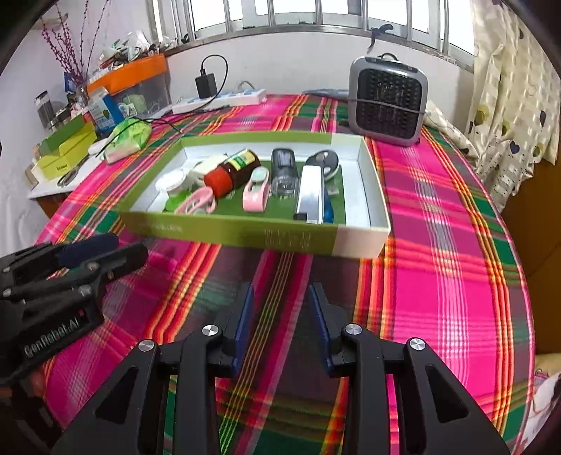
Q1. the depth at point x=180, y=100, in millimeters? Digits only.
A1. 485

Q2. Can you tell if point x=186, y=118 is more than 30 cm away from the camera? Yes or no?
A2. Yes

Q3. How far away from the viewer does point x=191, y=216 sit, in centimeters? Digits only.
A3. 15.1

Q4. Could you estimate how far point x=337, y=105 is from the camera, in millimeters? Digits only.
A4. 411

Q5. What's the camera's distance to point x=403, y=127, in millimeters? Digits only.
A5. 246

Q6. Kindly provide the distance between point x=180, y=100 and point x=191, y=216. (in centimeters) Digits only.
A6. 54.7

